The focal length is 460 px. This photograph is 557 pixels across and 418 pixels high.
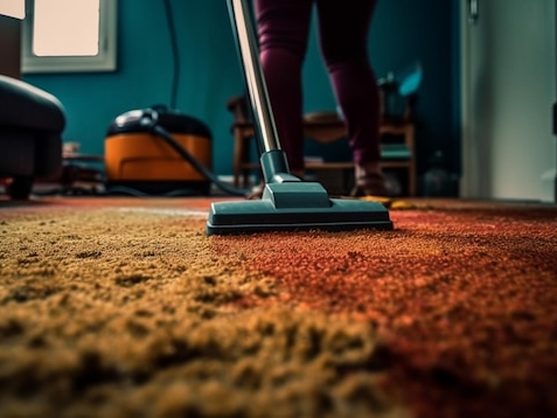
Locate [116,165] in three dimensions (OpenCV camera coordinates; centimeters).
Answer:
(-82, -22, 230)

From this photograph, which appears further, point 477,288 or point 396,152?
point 396,152

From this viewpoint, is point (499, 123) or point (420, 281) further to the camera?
point (499, 123)

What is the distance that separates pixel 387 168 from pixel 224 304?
2.26m

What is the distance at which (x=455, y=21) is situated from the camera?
2.59 m

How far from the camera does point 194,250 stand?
1.27 ft

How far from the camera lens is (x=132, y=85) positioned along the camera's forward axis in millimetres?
2862

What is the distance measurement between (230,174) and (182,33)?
0.92 meters

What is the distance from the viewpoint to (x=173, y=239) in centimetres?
46

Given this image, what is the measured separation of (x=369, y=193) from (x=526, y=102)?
2.70ft

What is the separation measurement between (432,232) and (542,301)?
1.03 ft

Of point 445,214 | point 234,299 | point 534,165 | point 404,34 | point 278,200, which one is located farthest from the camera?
point 404,34

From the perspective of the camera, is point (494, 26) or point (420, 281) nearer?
point (420, 281)

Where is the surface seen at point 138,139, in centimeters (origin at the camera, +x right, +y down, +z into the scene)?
(-68, -34, 222)

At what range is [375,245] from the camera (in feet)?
1.37

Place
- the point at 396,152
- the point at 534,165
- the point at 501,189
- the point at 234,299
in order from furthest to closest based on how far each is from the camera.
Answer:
the point at 396,152, the point at 501,189, the point at 534,165, the point at 234,299

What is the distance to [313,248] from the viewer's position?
400 mm

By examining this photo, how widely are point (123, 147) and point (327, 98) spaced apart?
122 centimetres

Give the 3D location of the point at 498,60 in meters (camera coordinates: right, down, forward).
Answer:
(0.89, -0.61, 1.95)

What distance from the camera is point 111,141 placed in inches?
90.7

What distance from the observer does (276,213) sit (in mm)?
518

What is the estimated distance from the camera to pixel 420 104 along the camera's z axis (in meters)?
2.68

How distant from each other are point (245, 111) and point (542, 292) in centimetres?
226
